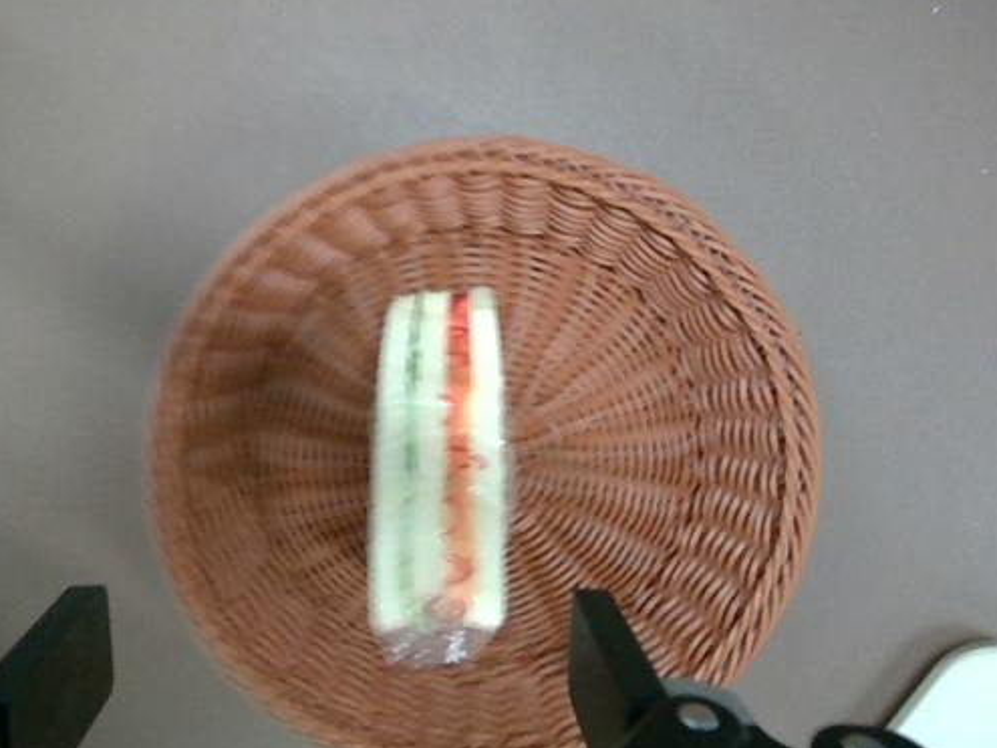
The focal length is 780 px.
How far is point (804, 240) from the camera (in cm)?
37.4
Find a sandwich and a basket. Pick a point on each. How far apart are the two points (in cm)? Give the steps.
Sandwich: at (440, 472), depth ≈ 29.7 cm
Basket: at (659, 422), depth ≈ 37.3 cm
Difference in the image plane ≈ 10.9 cm
Depth difference = 37.3 - 29.7 = 7.6 cm
Total distance = √(difference in the image plane² + depth difference²) = √(10.9² + 7.6²) = 13.3 cm
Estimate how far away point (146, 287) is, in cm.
38.7
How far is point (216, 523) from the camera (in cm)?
36.9
